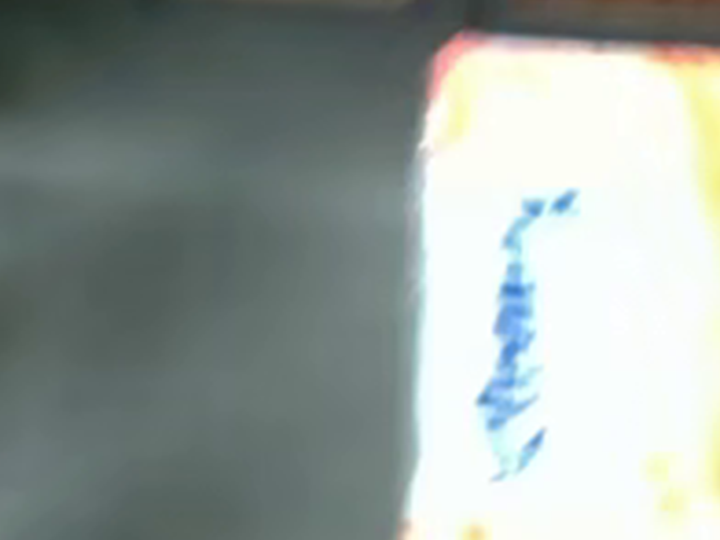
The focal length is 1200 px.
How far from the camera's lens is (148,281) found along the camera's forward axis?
0.479 feet

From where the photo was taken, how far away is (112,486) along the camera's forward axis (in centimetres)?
14.1

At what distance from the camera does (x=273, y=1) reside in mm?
151

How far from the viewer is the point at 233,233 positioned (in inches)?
5.77

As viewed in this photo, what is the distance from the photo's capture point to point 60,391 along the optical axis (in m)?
0.14

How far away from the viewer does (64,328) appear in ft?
0.48

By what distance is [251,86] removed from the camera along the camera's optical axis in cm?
15.0

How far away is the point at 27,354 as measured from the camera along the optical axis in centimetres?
14.5

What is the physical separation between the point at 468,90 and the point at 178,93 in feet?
0.12

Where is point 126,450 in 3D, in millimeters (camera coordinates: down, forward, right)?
(22, 142, -28)

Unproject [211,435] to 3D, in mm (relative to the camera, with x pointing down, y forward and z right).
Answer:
(20, 141, -18)

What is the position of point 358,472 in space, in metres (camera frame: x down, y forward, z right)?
(0.024, 0.139, 0.000)

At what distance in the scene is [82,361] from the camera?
0.475 ft
